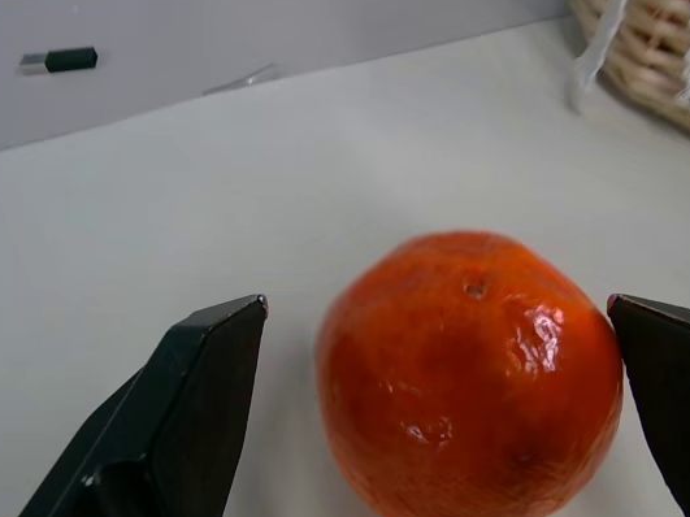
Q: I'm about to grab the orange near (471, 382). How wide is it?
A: 6.2 centimeters
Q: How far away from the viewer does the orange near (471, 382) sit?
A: 8.8 centimeters
